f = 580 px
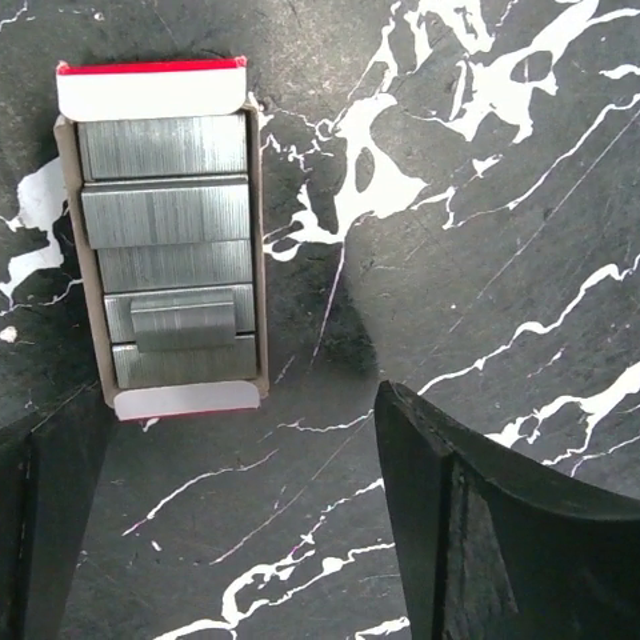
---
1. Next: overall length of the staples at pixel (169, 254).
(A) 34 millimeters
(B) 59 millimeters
(A) 34 millimeters
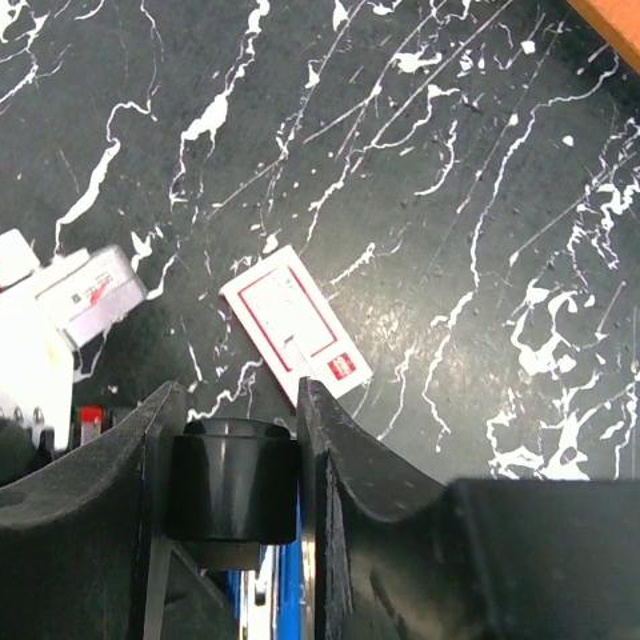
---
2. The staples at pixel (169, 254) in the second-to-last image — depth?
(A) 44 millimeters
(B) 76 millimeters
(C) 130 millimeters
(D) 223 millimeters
(C) 130 millimeters
